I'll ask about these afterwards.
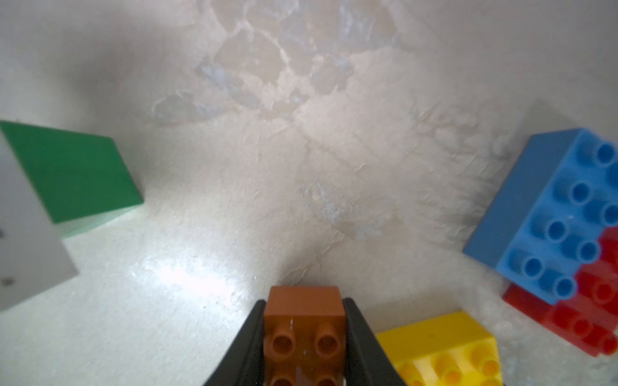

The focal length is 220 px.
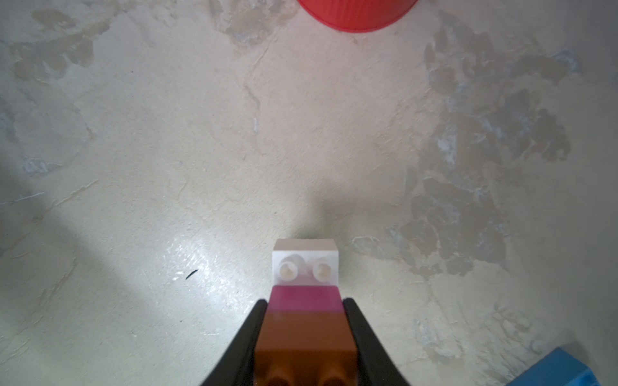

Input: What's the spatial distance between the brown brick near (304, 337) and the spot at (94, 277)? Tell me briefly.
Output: I'd say 0.185 m.
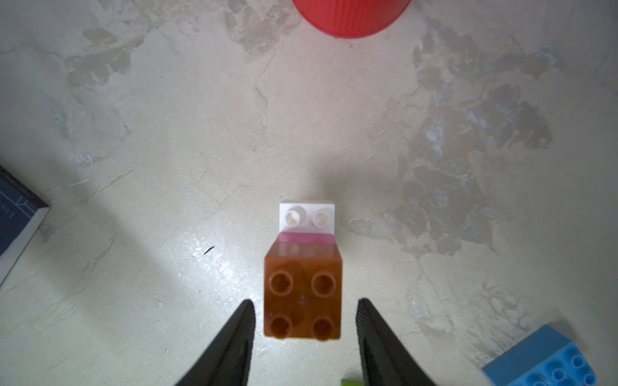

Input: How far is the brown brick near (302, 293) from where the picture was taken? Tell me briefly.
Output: 0.086 m or so.
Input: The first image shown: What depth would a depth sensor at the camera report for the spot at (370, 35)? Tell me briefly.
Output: 0.099 m or so.
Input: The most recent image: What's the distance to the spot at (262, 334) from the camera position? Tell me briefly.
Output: Estimated at 0.193 m.
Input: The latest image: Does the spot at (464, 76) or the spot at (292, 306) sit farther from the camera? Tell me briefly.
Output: I think the spot at (464, 76).
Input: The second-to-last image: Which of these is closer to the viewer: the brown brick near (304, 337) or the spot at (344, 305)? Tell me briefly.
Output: The brown brick near (304, 337) is closer to the camera.
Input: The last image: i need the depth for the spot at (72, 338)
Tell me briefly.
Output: 0.198 m from the camera.
